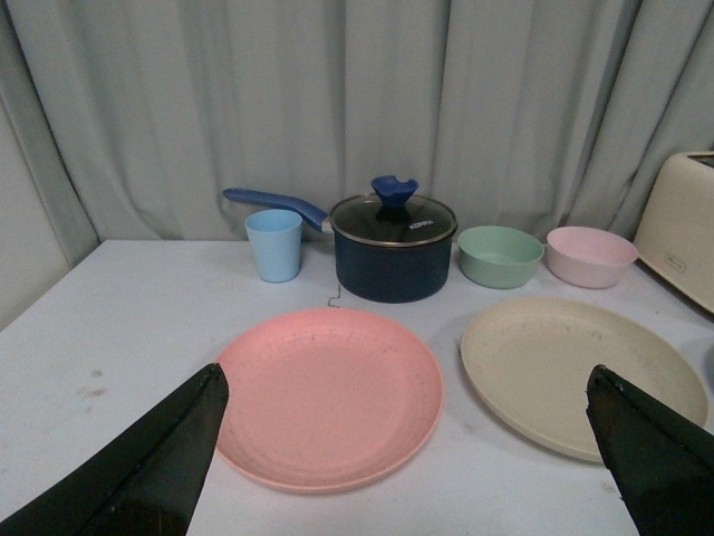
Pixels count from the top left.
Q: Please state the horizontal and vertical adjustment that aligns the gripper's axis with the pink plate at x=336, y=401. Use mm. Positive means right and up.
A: -28, -253
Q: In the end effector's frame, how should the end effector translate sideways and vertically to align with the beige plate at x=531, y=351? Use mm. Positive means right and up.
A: 185, -250
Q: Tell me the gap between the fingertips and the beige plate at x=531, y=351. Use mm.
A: 437
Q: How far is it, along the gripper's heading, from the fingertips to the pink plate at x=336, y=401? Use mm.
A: 235
